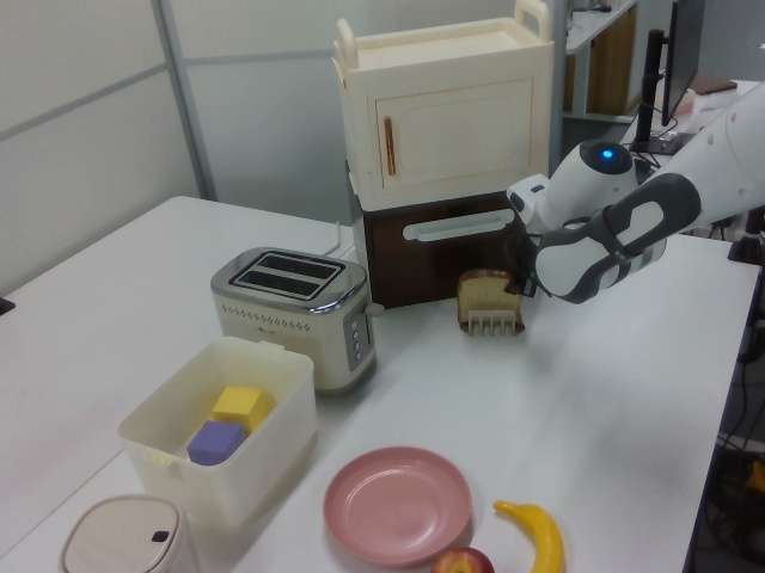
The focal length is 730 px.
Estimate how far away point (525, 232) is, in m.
1.101
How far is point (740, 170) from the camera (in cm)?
71.7
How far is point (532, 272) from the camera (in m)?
1.129
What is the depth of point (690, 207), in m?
0.756
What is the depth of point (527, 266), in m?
1.135
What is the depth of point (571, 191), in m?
0.955
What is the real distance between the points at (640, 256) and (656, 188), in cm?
17.2
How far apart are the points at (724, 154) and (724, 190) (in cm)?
3.7
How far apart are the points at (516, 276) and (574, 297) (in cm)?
26.2
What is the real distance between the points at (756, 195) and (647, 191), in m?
0.104
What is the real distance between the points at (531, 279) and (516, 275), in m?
0.044
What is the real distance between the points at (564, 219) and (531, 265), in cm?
13.2
